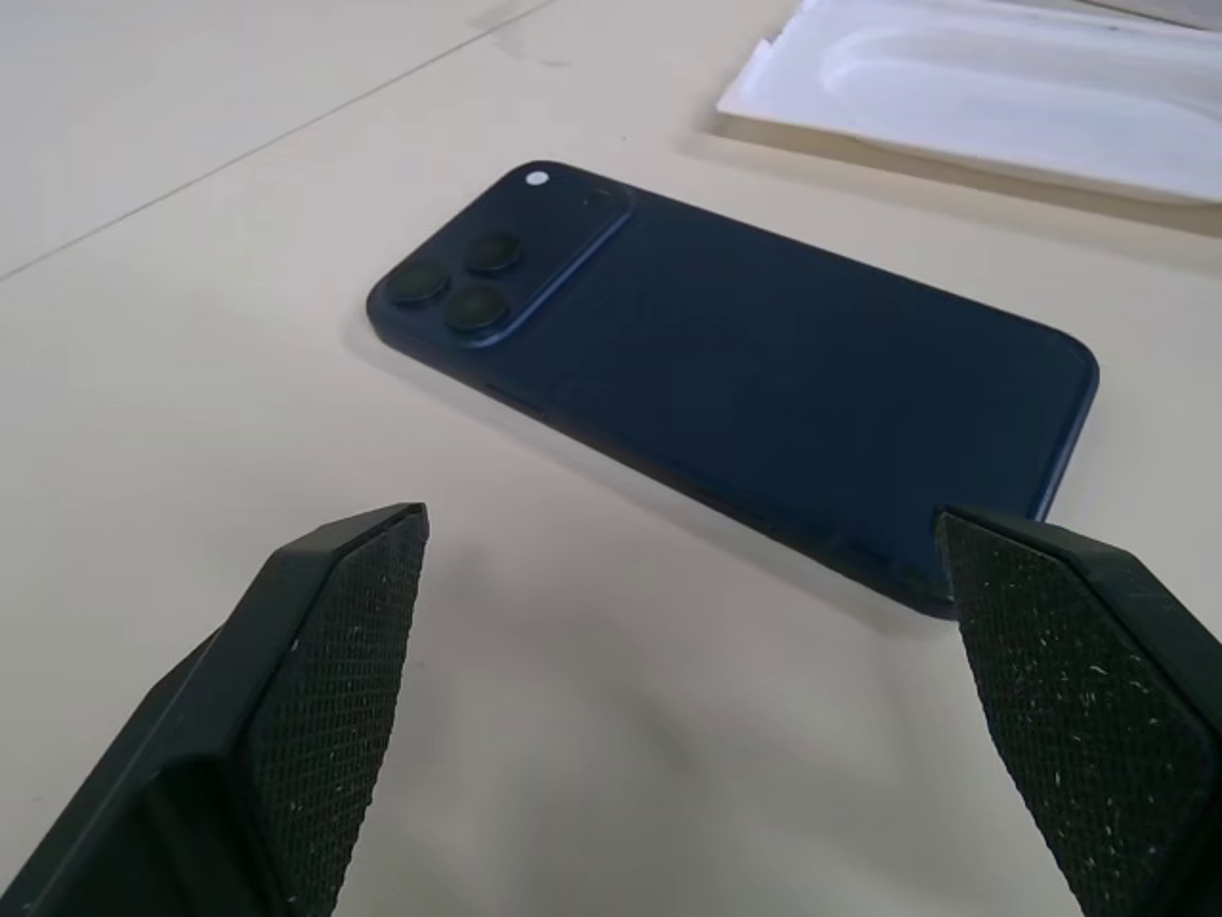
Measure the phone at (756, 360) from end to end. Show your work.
Physical size ~ 15.6 cm
Endpoints: (455, 218), (1050, 500)
Size in pixels = sqrt((1050 - 455)**2 + (500 - 218)**2) = 658 px
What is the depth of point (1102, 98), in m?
0.225
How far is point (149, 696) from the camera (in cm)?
6.1
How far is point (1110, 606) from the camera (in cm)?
6.8
